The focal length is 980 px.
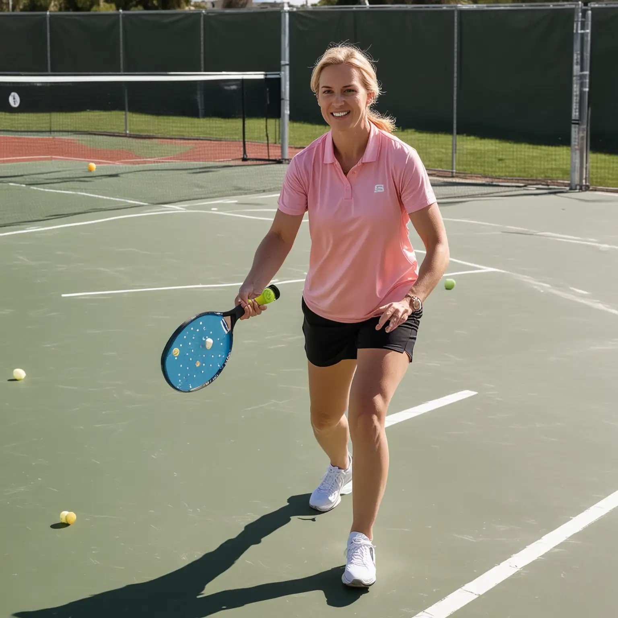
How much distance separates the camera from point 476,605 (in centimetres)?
378

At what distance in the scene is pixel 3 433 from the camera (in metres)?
5.55

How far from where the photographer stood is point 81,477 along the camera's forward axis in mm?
4980

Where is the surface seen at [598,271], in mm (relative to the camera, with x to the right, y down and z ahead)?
(2925, -376, 9938)

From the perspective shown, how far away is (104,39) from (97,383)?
22.0m

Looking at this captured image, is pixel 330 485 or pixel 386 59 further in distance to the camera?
pixel 386 59

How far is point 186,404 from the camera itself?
6086 millimetres

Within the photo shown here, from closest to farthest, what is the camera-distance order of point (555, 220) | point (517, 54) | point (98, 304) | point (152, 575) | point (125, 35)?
1. point (152, 575)
2. point (98, 304)
3. point (555, 220)
4. point (517, 54)
5. point (125, 35)

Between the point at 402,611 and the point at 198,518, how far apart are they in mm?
1186

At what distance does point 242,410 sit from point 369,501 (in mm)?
2114

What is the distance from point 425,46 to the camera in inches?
827

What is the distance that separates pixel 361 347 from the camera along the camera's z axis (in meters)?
4.08

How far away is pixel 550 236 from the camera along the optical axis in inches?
475

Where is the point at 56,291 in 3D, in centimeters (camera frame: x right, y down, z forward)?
(-232, -16, 903)

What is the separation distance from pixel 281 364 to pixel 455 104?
38.3 ft

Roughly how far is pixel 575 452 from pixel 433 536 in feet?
4.31

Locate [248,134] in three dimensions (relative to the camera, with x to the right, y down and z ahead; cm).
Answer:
(-134, -386, 2175)

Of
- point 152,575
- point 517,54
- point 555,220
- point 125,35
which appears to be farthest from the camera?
point 125,35

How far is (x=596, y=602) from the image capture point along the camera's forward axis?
379cm

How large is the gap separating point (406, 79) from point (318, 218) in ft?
60.4

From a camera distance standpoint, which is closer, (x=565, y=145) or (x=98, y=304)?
(x=98, y=304)

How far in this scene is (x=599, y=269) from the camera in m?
10.0

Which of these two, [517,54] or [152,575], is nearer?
[152,575]
